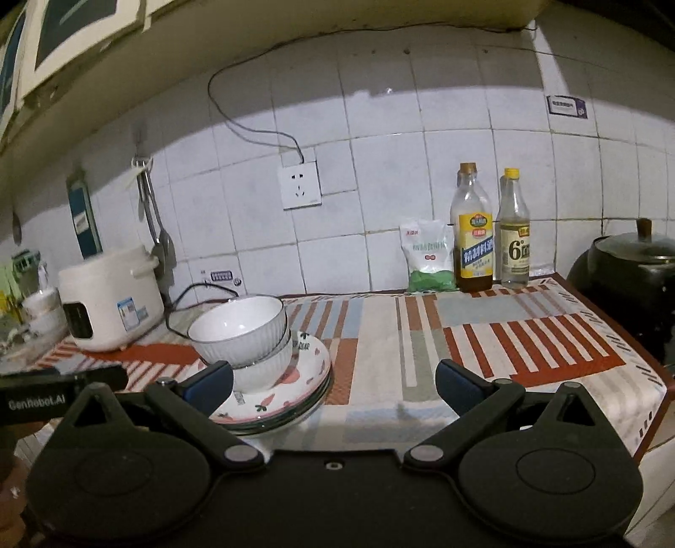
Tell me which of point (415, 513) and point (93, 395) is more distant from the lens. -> point (93, 395)
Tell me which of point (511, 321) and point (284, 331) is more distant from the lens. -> point (511, 321)
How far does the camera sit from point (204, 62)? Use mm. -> 515 mm
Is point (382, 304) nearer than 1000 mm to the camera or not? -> yes
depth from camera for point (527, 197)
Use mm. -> 574 mm
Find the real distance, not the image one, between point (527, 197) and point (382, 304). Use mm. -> 409 mm
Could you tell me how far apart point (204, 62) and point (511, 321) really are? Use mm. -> 812 mm
